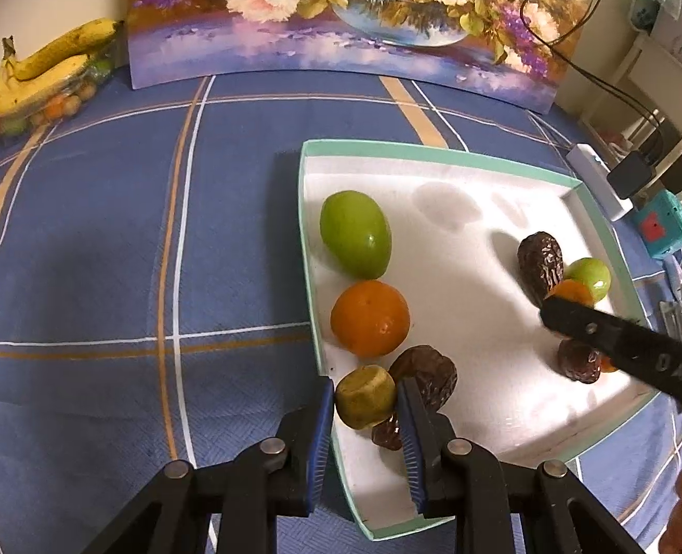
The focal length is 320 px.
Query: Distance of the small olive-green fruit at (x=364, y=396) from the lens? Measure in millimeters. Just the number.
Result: 108
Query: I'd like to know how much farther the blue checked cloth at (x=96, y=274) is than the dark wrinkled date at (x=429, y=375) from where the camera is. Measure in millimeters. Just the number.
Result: 24
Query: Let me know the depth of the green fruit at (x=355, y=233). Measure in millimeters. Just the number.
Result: 167
